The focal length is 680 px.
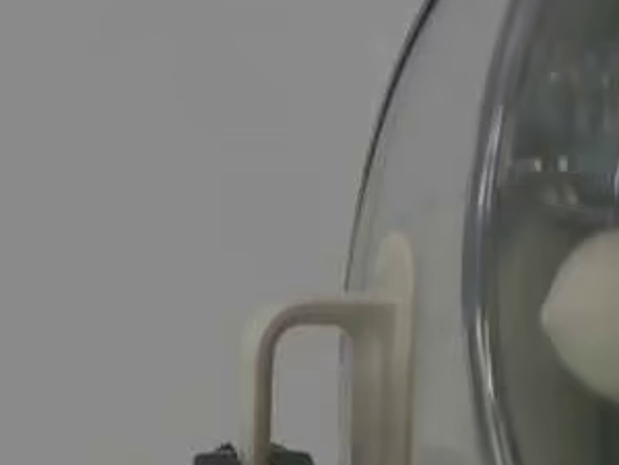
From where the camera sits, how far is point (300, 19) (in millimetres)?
551

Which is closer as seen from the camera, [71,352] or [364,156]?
[71,352]

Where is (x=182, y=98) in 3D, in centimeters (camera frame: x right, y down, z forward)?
(-10.1, -10.5, 53.7)

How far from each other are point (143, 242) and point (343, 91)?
197 millimetres

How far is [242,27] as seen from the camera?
545 mm

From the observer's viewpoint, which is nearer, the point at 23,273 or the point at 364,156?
the point at 23,273

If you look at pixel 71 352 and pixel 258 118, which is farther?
pixel 258 118

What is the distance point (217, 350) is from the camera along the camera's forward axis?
517 mm

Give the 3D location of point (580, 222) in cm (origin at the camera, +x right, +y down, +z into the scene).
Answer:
(13.0, -0.4, 34.9)

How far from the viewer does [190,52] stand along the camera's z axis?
0.539 m

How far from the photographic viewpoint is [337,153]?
21.60 inches

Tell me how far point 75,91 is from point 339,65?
0.208 m

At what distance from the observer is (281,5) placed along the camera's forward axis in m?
0.550

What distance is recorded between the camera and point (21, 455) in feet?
1.595

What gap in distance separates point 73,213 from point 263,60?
0.191 m

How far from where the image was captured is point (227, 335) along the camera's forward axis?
0.520m

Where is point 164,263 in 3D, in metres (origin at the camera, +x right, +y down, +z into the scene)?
(-0.115, 0.024, 0.523)

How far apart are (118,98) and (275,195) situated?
0.144 metres

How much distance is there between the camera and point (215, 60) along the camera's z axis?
541 millimetres

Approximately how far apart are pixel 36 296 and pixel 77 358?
5.8 cm

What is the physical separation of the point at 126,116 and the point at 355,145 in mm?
181
